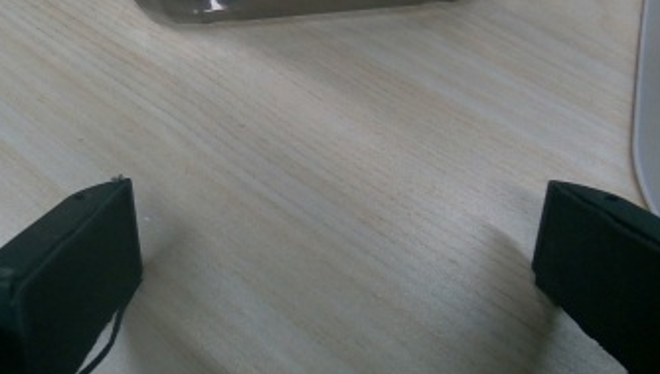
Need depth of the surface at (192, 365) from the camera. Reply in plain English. Looking through the camera, the surface at (192, 365) is about 9.0 cm away.
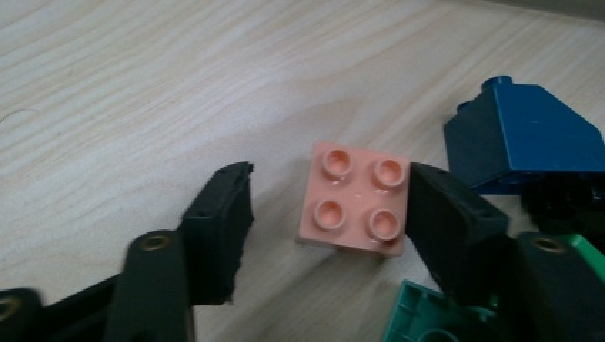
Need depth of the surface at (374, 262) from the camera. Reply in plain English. Looking through the camera, the surface at (374, 262) is about 10.9 cm away.
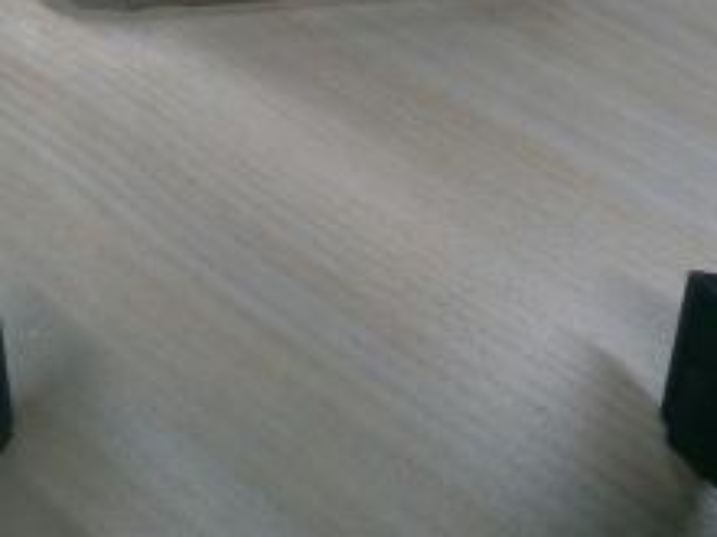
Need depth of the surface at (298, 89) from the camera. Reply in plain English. Looking through the camera, the surface at (298, 89) is about 12.4 cm away.
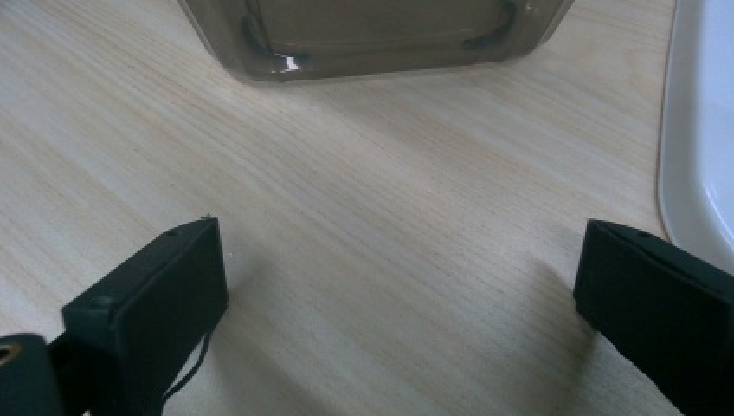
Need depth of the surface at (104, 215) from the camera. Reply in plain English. Looking through the camera, the surface at (104, 215) is about 11.0 cm away.
